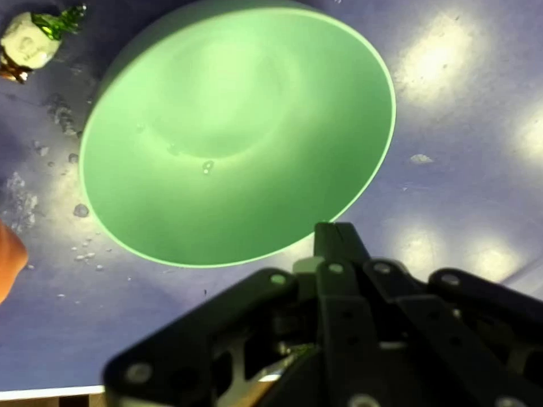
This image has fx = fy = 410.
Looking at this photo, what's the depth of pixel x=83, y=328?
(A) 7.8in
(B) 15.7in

B

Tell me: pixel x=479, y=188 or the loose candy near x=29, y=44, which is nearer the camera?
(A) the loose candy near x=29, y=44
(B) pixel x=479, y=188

A

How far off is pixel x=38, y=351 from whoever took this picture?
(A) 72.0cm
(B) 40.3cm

B

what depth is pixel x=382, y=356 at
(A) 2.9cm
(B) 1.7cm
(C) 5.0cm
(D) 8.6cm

D

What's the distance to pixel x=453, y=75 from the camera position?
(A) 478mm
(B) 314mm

B

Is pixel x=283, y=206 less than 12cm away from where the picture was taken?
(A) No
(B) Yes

A

